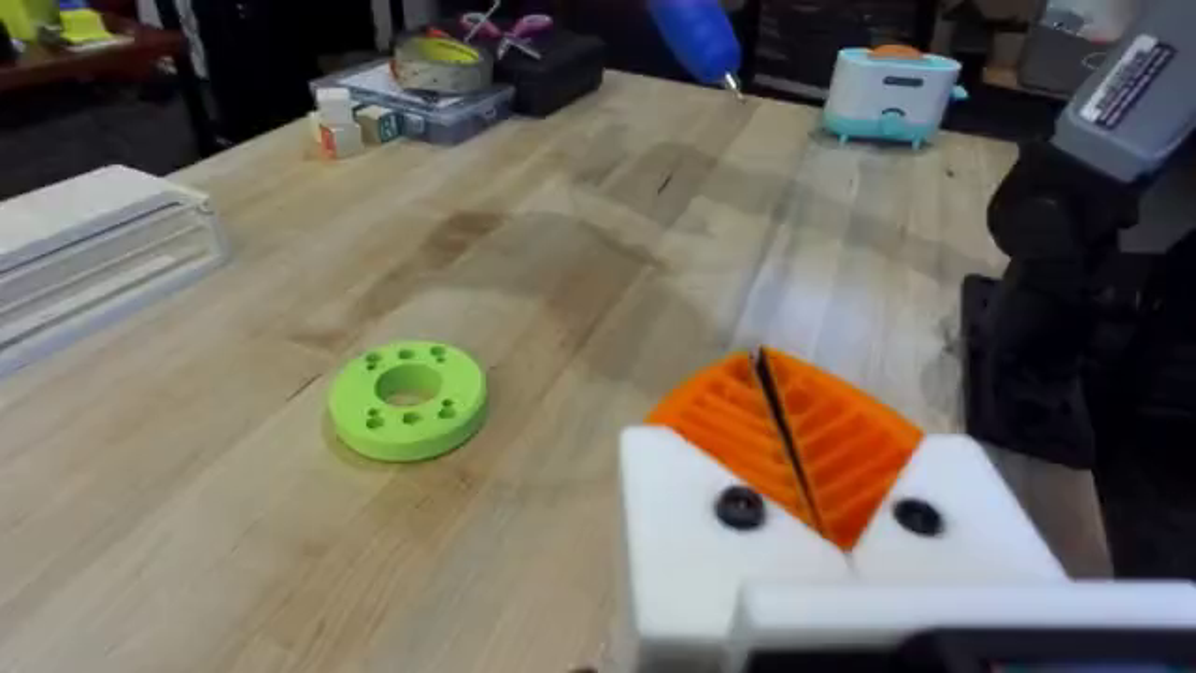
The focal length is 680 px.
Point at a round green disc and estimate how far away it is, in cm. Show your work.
Pixel: (408, 391)
Edges: (329, 401), (484, 401)
Size in pixels = 484 − 329 = 155 px
Physical size ≈ 8.5 cm
Distance = focal length × physical size / size in pixels = 680 × 8.5 / 155 = 37.3 cm
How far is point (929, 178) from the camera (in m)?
0.73
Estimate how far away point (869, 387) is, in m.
0.45
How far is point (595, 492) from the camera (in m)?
0.36
